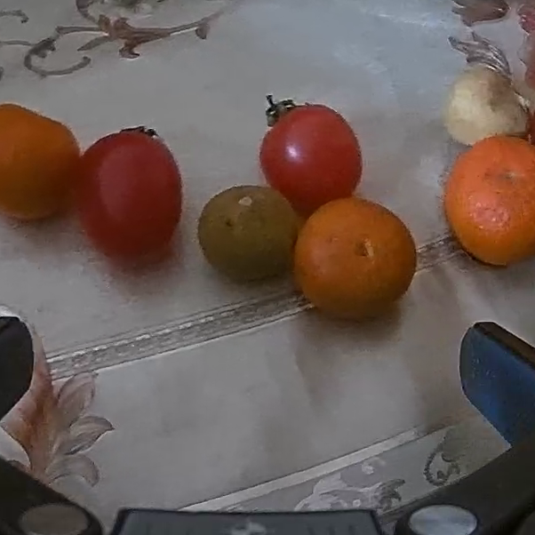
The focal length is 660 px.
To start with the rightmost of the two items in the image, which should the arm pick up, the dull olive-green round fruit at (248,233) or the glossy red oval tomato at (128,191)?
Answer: the dull olive-green round fruit
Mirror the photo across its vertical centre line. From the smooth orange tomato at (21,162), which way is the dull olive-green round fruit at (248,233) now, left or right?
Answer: left
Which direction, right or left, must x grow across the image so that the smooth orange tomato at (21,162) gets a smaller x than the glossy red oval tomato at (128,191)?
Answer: right
